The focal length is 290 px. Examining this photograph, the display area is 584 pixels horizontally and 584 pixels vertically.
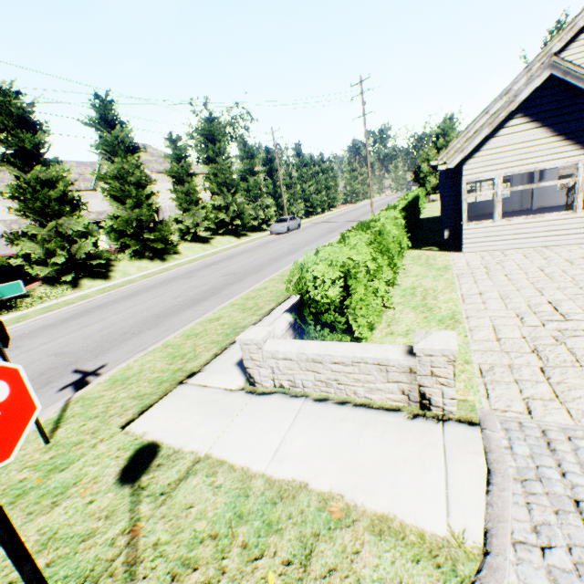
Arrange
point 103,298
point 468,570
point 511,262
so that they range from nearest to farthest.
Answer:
point 468,570 < point 511,262 < point 103,298

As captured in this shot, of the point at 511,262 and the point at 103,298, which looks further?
the point at 103,298

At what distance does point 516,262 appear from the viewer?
28.5ft

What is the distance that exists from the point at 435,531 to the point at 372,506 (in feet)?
1.64

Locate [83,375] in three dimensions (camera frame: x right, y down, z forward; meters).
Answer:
(-4.55, 1.82, 6.37)

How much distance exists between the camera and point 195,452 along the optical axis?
3.54 m

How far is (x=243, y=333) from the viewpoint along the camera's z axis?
4.46 metres

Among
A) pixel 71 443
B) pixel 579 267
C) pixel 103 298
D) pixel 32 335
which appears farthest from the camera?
pixel 103 298

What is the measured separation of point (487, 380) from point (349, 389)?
192 centimetres

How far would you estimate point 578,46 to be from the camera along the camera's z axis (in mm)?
8727

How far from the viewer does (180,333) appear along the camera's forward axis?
7496mm

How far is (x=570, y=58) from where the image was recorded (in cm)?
888

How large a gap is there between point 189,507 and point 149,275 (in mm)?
17560

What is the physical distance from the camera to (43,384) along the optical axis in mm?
6254

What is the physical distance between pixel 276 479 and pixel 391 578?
4.15ft

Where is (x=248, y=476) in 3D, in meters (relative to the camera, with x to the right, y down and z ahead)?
(-0.46, 1.95, 3.08)

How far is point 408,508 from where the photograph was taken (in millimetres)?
2508

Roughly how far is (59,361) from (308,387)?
682 cm

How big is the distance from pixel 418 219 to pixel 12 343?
876 inches

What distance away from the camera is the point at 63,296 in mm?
16312

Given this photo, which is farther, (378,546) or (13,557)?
(378,546)

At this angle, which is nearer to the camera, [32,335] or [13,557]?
[13,557]

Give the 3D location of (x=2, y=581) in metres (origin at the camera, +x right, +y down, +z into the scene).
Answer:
(-2.48, 2.48, 2.50)
